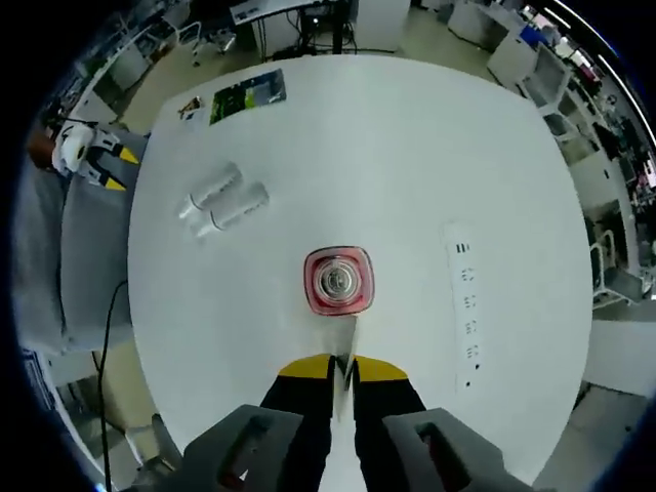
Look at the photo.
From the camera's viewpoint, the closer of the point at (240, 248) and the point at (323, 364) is the point at (323, 364).
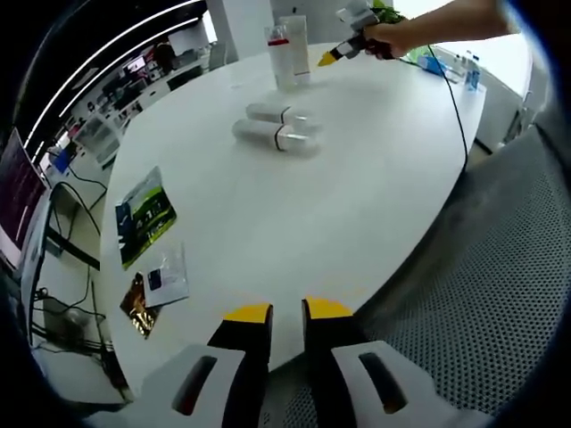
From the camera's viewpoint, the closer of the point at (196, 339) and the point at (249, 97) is the point at (196, 339).
